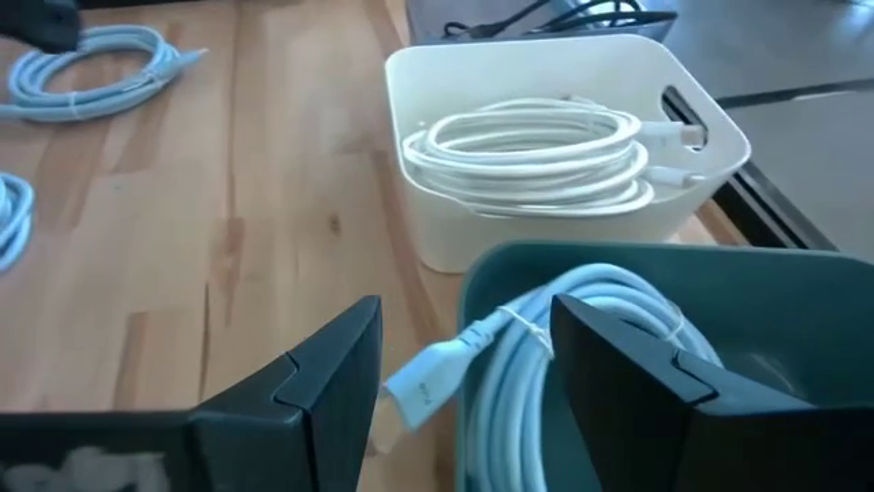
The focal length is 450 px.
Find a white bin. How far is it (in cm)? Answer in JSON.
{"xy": [447, 79], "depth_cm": 31.1}
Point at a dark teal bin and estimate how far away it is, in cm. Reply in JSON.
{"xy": [779, 302], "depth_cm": 21.6}
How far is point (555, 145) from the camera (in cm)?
31.6
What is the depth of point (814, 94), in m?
2.002
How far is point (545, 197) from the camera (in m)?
0.214
